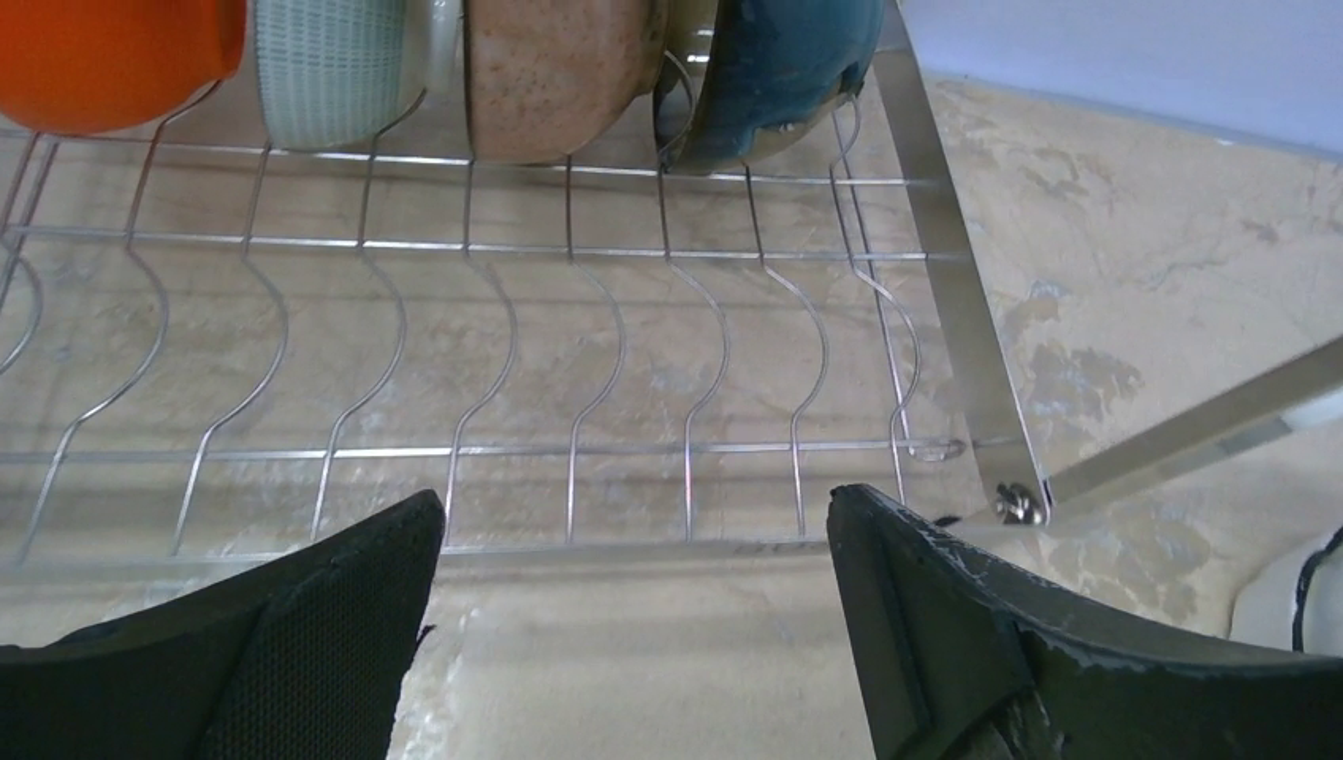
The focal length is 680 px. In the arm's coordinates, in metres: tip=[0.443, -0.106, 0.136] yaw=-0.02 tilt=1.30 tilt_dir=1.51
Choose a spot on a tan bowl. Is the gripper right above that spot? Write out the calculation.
Tan bowl: pixel (555, 73)
Going straight down, the gripper lands at: (610, 597)
Gap right in the image ≈ -0.031 m
Gap up in the image ≈ 0.136 m
Image right, in the arm's axes = (cos(yaw), sin(yaw)) = (cos(-0.02), sin(-0.02)) = (1.000, -0.020)
Image up, in the arm's axes = (-sin(yaw), cos(yaw)) = (0.020, 1.000)
Move = gap right × image right + gap up × image up = -0.031 × (1.000, -0.020) + 0.136 × (0.020, 1.000) = (-0.028, 0.137) m
Target = tip + move = (0.443, -0.106) + (-0.028, 0.137) = (0.415, 0.031) m
Length of the move = √((-0.028)² + 0.137²) = 0.140 m
Lined up (within 0.02 m)? 0.140 ≥ 0.02, so no
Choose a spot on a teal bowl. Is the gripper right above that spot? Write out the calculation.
Teal bowl: pixel (784, 64)
Going straight down, the gripper lands at: (610, 597)
Gap right in the image ≈ 0.042 m
Gap up in the image ≈ 0.150 m
Image right, in the arm's axes = (cos(yaw), sin(yaw)) = (cos(-0.02), sin(-0.02)) = (1.000, -0.020)
Image up, in the arm's axes = (-sin(yaw), cos(yaw)) = (0.020, 1.000)
Move = gap right × image right + gap up × image up = 0.042 × (1.000, -0.020) + 0.150 × (0.020, 1.000) = (0.045, 0.149) m
Target = tip + move = (0.443, -0.106) + (0.045, 0.149) = (0.488, 0.043) m
Length of the move = √(0.045² + 0.149²) = 0.156 m
Lined up (within 0.02 m)? 0.156 ≥ 0.02, so no
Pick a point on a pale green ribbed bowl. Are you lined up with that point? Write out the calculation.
Pale green ribbed bowl: pixel (333, 73)
Going straight down, the gripper lands at: (610, 597)
Gap right in the image ≈ -0.103 m
Gap up in the image ≈ 0.144 m
Image right, in the arm's axes = (cos(yaw), sin(yaw)) = (cos(-0.02), sin(-0.02)) = (1.000, -0.020)
Image up, in the arm's axes = (-sin(yaw), cos(yaw)) = (0.020, 1.000)
Move = gap right × image right + gap up × image up = -0.103 × (1.000, -0.020) + 0.144 × (0.020, 1.000) = (-0.100, 0.146) m
Target = tip + move = (0.443, -0.106) + (-0.100, 0.146) = (0.343, 0.040) m
Length of the move = √((-0.100)² + 0.146²) = 0.177 m
Lined up (within 0.02 m)? 0.177 ≥ 0.02, so no
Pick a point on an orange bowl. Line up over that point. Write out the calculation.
Orange bowl: pixel (113, 64)
Going straight down, the gripper lands at: (610, 597)
Gap right in the image ≈ -0.171 m
Gap up in the image ≈ 0.144 m
Image right, in the arm's axes = (cos(yaw), sin(yaw)) = (cos(-0.02), sin(-0.02)) = (1.000, -0.020)
Image up, in the arm's axes = (-sin(yaw), cos(yaw)) = (0.020, 1.000)
Move = gap right × image right + gap up × image up = -0.171 × (1.000, -0.020) + 0.144 × (0.020, 1.000) = (-0.168, 0.147) m
Target = tip + move = (0.443, -0.106) + (-0.168, 0.147) = (0.275, 0.041) m
Length of the move = √((-0.168)² + 0.147²) = 0.223 m
Lined up before moving (within 0.02 m)? 0.223 ≥ 0.02, so no
